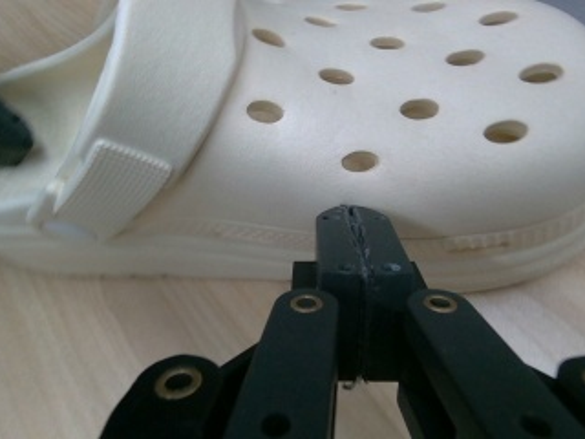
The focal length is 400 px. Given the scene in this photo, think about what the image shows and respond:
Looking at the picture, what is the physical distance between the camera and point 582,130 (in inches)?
3.78

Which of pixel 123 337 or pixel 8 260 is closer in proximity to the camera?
pixel 123 337

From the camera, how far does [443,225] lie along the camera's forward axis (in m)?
0.106

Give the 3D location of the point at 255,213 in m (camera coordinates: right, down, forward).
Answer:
(-0.011, -0.002, 0.120)

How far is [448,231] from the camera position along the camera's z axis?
0.107 meters

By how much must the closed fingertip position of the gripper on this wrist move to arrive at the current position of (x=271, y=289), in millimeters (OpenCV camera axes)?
(-24, 22, 49)

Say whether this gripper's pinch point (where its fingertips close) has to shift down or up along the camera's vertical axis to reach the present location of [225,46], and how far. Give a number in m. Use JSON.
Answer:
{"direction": "up", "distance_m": 0.051}

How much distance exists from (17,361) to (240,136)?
15.1 centimetres

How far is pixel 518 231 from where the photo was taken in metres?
0.106

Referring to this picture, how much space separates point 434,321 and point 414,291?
1.1 centimetres

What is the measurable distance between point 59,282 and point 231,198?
113mm

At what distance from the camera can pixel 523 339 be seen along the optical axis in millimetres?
130

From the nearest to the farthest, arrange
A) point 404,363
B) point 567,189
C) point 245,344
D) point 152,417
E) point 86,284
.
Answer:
point 152,417 → point 404,363 → point 567,189 → point 245,344 → point 86,284

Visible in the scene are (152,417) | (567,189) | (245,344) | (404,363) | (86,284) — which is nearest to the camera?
(152,417)

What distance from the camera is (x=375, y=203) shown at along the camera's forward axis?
4.22 inches

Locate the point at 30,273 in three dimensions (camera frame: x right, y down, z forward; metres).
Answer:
(-0.124, 0.026, 0.196)

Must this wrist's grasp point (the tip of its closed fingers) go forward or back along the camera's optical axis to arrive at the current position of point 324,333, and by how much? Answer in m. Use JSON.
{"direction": "back", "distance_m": 0.047}

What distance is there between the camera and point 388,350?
0.257ft

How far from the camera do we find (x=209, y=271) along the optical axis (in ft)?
0.542

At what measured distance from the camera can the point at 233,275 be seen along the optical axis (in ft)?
0.540

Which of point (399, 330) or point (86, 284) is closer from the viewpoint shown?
point (399, 330)

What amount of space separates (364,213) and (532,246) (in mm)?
54

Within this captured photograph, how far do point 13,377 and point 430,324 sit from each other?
7.25 inches

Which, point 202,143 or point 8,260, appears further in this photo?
point 8,260

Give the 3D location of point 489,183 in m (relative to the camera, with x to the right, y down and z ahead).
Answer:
(0.049, -0.009, 0.096)

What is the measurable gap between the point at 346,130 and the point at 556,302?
0.317 feet

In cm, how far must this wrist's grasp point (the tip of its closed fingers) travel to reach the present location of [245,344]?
6.9
